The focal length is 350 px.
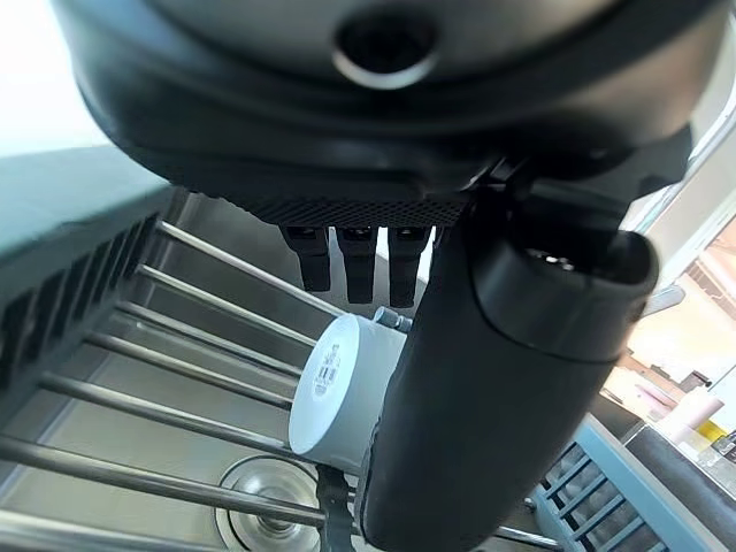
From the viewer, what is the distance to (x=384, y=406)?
0.096 metres

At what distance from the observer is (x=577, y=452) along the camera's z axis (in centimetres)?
27.0

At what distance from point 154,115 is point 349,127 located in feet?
0.089

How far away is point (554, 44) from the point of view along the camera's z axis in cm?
4.2

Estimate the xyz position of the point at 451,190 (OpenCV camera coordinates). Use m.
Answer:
(0.012, -0.018, 0.062)

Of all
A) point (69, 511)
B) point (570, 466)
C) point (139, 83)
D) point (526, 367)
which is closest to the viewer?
point (139, 83)

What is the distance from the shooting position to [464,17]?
0.134ft

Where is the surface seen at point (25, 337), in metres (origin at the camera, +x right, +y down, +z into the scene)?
(-0.123, 0.016, 0.119)

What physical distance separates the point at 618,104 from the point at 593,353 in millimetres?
42

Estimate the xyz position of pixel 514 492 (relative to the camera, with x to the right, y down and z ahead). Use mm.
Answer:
(32, 49, 84)

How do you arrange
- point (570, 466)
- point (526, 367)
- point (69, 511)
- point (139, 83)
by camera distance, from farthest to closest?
point (570, 466) > point (69, 511) > point (526, 367) > point (139, 83)

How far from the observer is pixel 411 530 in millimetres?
99

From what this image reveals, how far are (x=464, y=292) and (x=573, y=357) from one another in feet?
0.076

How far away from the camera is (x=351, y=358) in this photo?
0.164 metres

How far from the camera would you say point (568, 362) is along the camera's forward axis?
0.066 metres

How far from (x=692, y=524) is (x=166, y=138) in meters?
0.309

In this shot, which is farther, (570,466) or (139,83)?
(570,466)

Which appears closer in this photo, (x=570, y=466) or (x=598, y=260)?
(x=598, y=260)

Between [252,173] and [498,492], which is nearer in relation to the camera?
[252,173]

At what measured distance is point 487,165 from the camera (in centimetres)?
5.8

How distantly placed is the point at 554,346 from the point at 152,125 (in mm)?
74

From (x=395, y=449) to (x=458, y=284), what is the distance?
0.049 m

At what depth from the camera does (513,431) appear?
74 millimetres
